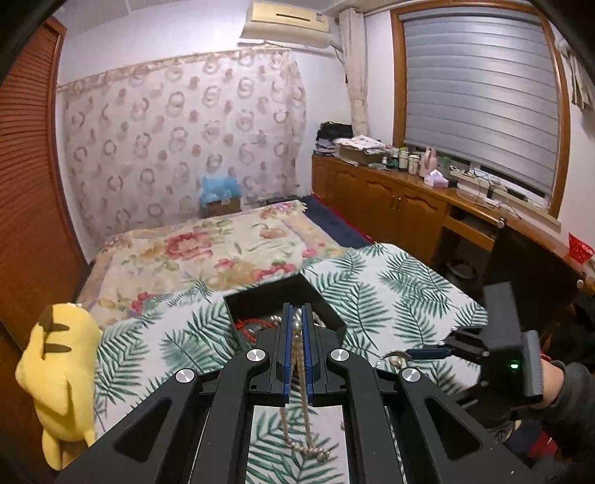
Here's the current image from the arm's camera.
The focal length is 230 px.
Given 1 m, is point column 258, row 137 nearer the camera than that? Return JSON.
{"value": false}

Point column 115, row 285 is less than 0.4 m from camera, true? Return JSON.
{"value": false}

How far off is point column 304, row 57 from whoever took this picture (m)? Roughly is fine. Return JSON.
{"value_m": 1.6}

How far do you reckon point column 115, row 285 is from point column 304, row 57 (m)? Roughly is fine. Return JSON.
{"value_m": 2.4}

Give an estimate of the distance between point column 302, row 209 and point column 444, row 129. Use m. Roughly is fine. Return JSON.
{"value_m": 1.3}

